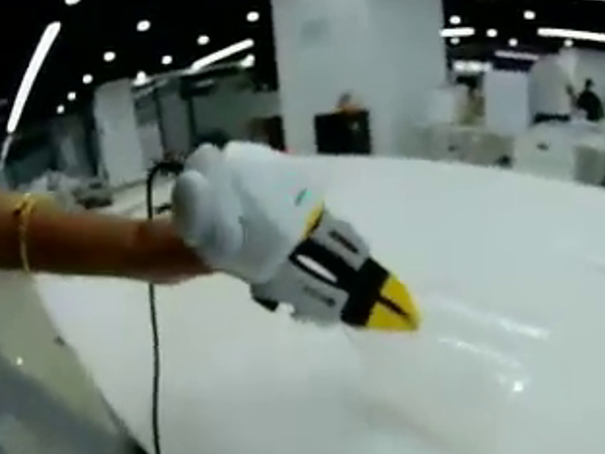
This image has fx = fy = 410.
<question>What's the distance to point (507, 87) from the camera position? In cm, please. Just the number.</question>
<answer>230.1</answer>
<question>does point (333, 346) exceed 80 cm in distance from the camera
Return a boolean.</question>
<answer>false</answer>
<question>Between point (604, 257) and point (507, 87), what's the distance? In cm, please. Just the number.</question>
<answer>217.7</answer>
<question>What's the depth to point (124, 445)? In cm, please. Just the number.</question>
<answer>29.7</answer>
<question>Point (201, 433) from point (493, 346), distance? In cm, please. Just the number.</question>
<answer>28.6</answer>
